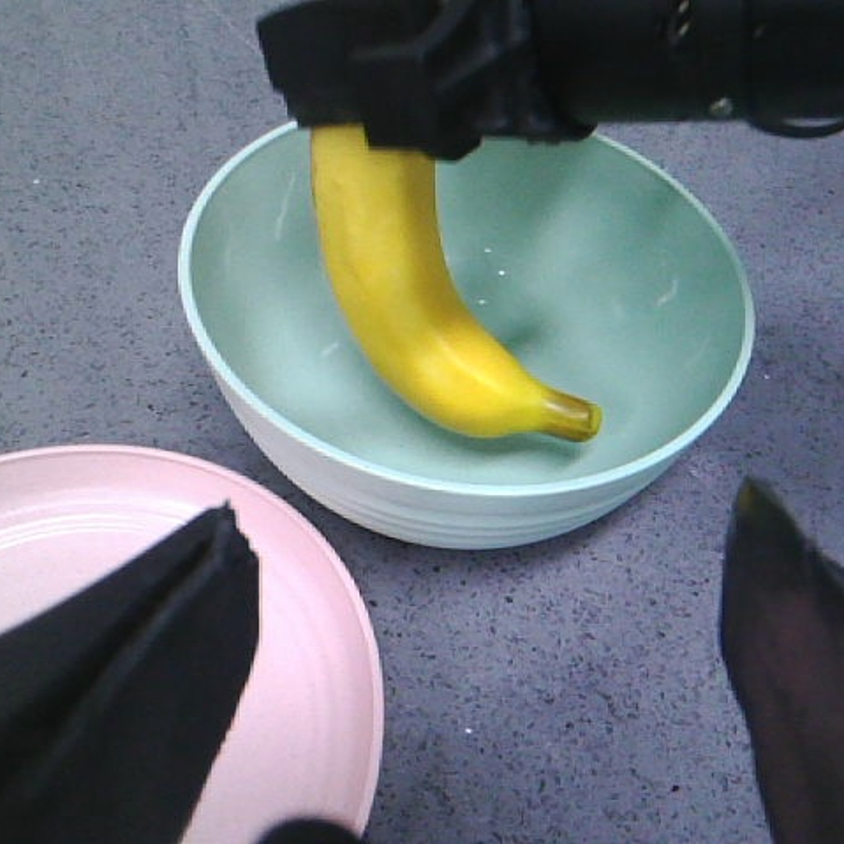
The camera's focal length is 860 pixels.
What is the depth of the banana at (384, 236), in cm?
28.9
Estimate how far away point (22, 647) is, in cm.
7.6
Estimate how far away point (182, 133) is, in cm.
47.6
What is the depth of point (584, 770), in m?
0.284
